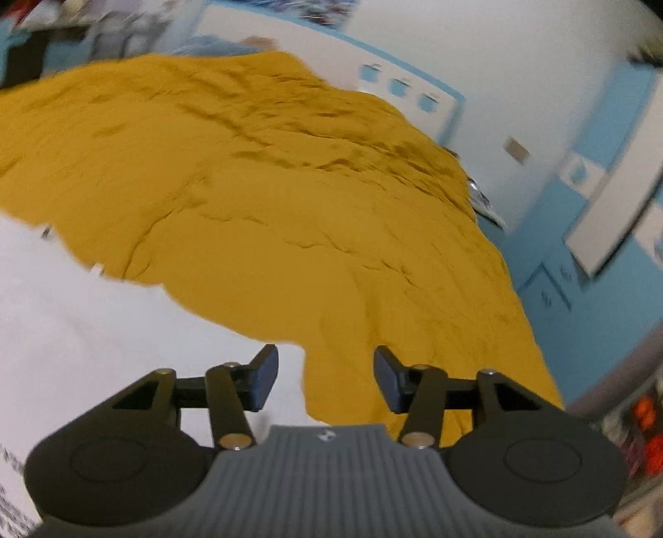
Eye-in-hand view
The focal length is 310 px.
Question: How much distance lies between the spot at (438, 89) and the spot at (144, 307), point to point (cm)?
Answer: 157.3 cm

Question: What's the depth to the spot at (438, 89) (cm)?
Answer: 124.8 cm

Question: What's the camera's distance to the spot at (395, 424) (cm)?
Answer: 23.7 cm

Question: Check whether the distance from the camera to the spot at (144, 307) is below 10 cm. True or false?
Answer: false

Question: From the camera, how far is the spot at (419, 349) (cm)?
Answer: 32.0 cm

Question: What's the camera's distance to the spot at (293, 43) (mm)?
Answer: 1181 mm

